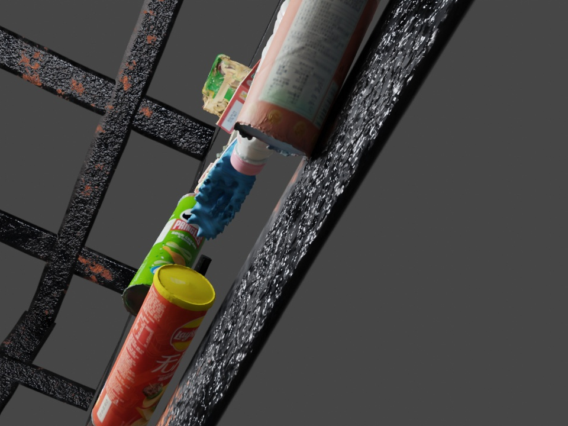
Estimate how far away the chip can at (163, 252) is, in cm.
82.4
